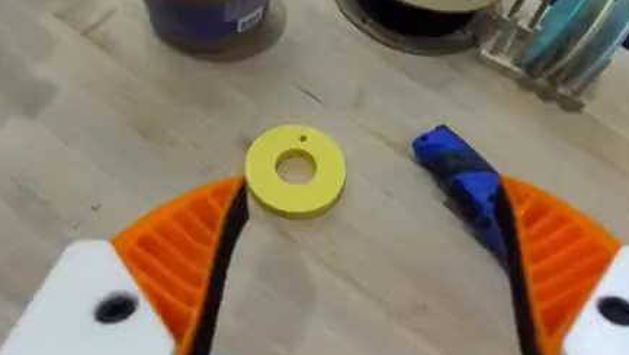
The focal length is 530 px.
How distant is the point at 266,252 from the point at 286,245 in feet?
0.059

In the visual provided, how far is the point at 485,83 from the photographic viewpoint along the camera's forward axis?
1.869 ft

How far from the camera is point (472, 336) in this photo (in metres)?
0.435

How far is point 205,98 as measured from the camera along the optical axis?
517mm

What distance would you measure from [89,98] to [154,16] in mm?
97

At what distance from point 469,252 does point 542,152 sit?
0.149 metres

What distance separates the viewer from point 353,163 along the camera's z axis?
50.1 cm

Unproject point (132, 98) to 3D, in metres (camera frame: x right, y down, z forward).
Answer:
(-0.169, -0.074, 0.508)

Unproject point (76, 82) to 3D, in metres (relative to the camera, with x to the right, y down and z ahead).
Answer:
(-0.220, -0.089, 0.508)

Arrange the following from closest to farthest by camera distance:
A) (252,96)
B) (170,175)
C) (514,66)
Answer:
(170,175)
(252,96)
(514,66)

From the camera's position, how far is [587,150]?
1.782ft

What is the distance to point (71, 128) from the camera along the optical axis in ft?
1.592

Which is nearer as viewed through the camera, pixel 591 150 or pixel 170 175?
pixel 170 175

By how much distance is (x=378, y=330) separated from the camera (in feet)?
1.407

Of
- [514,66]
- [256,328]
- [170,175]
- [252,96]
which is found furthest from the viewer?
[514,66]

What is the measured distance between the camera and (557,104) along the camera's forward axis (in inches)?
22.34

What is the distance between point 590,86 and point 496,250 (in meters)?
0.246

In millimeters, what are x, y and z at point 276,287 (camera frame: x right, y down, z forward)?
(-30, 89, 437)

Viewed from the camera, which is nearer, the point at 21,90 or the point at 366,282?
the point at 366,282

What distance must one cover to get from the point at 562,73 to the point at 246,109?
1.070ft

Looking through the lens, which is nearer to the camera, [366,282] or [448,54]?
[366,282]

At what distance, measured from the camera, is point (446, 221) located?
0.483 metres

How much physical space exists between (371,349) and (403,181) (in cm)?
15.8
